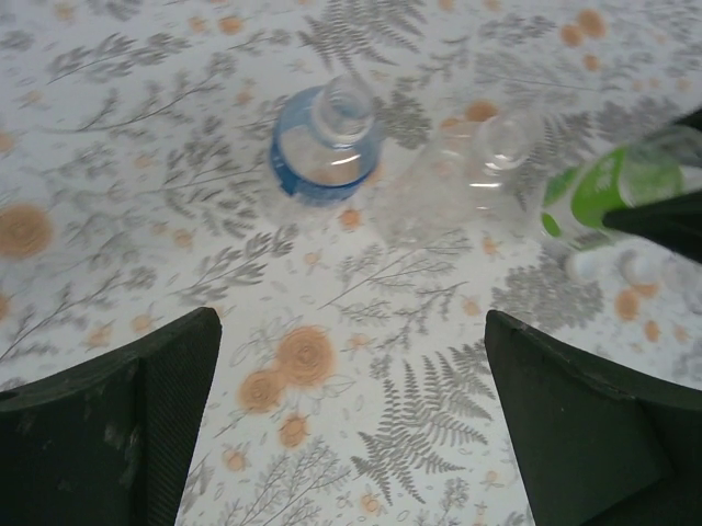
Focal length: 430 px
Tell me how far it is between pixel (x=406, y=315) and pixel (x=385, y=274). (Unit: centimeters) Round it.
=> 4 centimeters
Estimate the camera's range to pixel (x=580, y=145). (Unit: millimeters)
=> 459 millimeters
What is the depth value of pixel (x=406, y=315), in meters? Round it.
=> 0.37 meters
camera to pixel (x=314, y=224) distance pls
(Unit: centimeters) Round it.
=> 36 centimeters
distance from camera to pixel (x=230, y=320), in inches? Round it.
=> 13 inches
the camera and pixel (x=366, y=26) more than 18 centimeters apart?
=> yes
